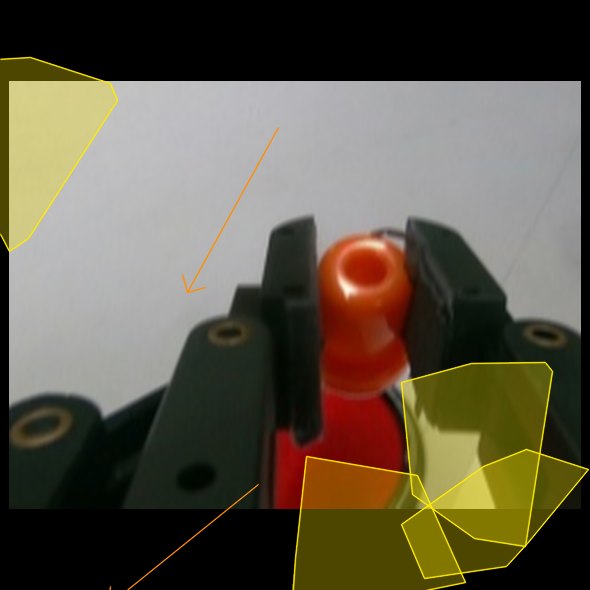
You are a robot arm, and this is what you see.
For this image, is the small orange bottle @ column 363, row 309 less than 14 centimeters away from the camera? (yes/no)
yes
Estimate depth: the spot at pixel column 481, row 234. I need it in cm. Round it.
23
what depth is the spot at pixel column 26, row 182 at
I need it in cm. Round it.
23
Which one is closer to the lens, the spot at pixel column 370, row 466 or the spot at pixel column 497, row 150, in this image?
spot at pixel column 370, row 466
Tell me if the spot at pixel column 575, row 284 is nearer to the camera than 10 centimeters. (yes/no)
no
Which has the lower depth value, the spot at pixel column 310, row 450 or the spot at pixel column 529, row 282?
spot at pixel column 310, row 450
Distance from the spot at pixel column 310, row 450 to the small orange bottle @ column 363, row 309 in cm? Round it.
6
